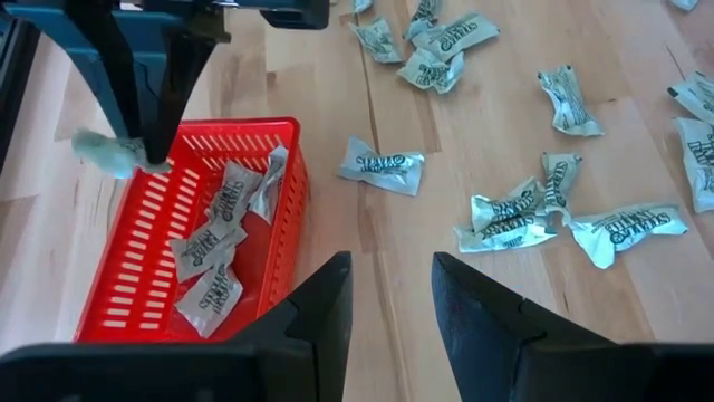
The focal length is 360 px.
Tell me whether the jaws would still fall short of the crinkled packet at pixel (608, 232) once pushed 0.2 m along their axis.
No

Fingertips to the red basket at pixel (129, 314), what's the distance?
0.202 m

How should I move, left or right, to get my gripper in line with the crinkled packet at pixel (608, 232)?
Right

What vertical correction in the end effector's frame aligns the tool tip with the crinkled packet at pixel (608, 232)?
0.030 m down

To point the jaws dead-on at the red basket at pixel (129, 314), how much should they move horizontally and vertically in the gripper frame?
0.157 m left, 0.088 m down

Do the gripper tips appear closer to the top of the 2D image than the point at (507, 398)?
Yes

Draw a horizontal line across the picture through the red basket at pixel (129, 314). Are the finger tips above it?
Yes

